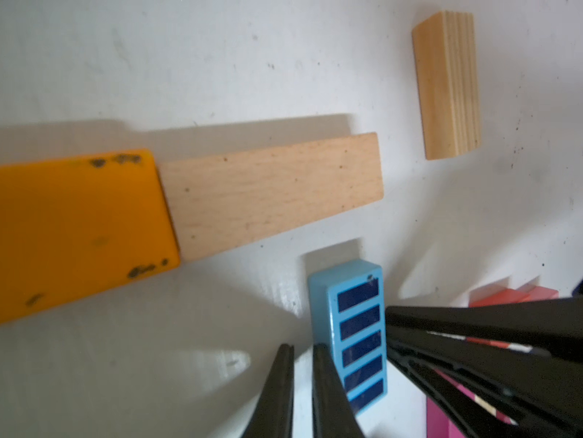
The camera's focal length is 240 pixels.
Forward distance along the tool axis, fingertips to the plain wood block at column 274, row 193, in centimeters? Approx. 0.7 centimeters.
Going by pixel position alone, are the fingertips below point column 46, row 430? No.
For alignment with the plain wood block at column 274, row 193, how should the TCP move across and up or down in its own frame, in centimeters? Left 0.9 centimeters; up 6.1 centimeters.
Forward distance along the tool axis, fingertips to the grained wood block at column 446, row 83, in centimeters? Approx. 6.2 centimeters.
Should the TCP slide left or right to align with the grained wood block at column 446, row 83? Right.
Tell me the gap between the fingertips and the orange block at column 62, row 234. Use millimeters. Approx. 82 millimeters.
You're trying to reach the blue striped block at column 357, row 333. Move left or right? Right.
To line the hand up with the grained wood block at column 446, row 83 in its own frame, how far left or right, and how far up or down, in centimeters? Right 6.4 centimeters; up 8.9 centimeters.
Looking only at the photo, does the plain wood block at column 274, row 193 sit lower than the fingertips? No.
